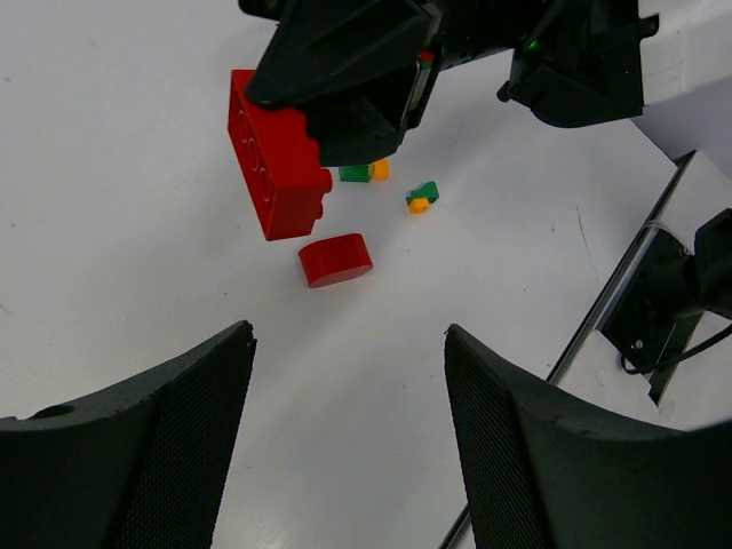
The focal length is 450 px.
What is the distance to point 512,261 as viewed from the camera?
1.630ft

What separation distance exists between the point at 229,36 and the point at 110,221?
245 mm

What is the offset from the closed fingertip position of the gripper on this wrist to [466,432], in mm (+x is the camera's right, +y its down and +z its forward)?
(32, 23, -33)

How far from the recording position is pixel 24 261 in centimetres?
34.6

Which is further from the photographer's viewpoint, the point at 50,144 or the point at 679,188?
the point at 679,188

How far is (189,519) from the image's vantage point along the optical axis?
98mm

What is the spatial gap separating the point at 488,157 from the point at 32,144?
462 mm

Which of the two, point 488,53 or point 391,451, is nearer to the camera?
point 488,53

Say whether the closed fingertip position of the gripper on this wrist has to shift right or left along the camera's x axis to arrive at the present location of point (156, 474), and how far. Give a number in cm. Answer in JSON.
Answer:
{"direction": "left", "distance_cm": 3.3}

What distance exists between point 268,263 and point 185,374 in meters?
0.32

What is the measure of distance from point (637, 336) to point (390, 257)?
0.988 ft

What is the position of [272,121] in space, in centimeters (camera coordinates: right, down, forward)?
(-3.4, -5.8, 16.6)

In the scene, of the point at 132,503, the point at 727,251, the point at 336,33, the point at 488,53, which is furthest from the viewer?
the point at 727,251

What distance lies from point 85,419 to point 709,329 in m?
0.70

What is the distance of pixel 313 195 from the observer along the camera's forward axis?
162 millimetres

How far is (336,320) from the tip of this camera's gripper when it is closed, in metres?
0.26

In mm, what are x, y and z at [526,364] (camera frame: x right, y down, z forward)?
(167, 89, 458)

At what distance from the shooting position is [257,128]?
0.533 ft

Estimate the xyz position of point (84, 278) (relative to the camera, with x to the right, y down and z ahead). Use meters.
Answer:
(-0.225, 0.001, 0.355)

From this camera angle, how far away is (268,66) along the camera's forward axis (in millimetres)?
173

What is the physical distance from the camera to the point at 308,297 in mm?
409

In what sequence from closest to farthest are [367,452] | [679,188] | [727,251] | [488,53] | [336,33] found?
[336,33], [488,53], [367,452], [727,251], [679,188]

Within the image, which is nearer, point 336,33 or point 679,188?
point 336,33

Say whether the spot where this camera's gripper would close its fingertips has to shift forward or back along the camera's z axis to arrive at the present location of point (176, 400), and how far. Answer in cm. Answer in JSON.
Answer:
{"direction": "back", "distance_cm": 5.8}

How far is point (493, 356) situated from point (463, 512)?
340mm

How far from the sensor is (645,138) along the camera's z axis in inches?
25.52

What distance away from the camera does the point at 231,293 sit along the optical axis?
0.39m
